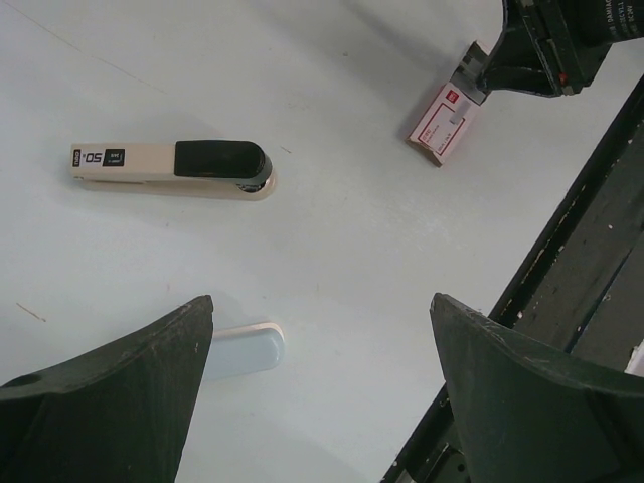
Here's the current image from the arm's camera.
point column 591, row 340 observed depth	0.370 meters
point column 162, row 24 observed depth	0.324 meters
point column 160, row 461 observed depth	0.099 meters
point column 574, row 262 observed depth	0.372 meters
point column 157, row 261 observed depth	0.313 meters
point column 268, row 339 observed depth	0.305 meters
